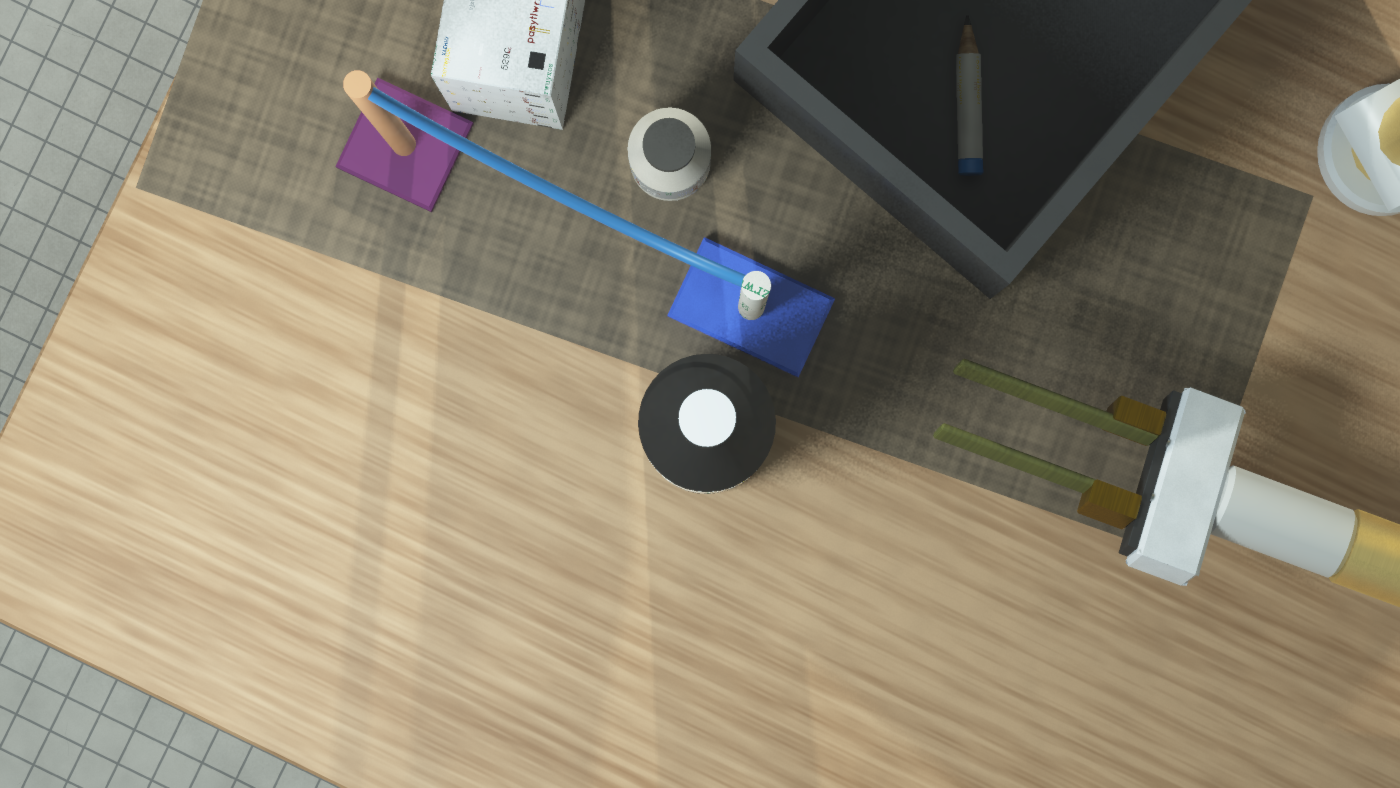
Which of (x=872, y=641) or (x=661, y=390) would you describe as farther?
(x=872, y=641)

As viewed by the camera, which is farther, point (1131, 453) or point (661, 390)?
point (1131, 453)

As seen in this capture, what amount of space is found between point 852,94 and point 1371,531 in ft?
1.316

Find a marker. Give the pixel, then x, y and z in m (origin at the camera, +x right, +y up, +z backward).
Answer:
(969, 104), at (0.159, 0.170, -2.670)

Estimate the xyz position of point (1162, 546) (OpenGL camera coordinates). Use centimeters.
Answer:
(26.1, -8.6, -256.4)

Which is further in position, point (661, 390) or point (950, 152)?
point (950, 152)

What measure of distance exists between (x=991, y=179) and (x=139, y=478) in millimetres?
534

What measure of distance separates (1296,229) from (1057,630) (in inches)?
10.88

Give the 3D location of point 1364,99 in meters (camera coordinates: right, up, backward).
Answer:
(0.376, 0.167, -2.567)

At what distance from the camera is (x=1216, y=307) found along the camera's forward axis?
8.807 feet

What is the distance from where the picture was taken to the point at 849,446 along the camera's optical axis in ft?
8.800

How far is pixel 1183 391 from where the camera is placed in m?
2.596

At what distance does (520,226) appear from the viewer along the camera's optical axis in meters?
2.686

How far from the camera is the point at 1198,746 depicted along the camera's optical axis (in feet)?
8.783

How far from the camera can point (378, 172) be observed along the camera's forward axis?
105.18 inches

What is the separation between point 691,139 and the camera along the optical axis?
2571 millimetres

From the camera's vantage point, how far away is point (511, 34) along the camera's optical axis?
97.42 inches

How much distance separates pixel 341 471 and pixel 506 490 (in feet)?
0.322
